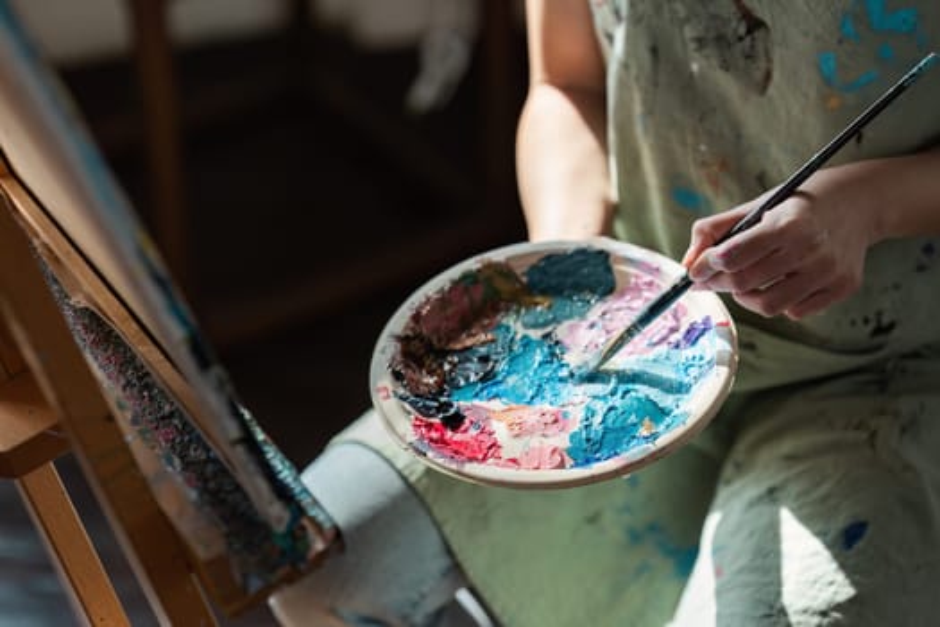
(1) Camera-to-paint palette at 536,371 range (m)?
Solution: Close to 1.40 m.
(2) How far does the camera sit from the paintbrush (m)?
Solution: Close to 1.30 m.
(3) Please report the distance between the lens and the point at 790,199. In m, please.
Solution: Maybe 1.32 m.
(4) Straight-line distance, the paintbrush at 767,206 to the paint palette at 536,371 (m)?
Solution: 0.21 m
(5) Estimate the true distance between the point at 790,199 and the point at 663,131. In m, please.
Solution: Estimated: 0.16 m.
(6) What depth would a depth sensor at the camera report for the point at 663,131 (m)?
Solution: The depth is 1.44 m.
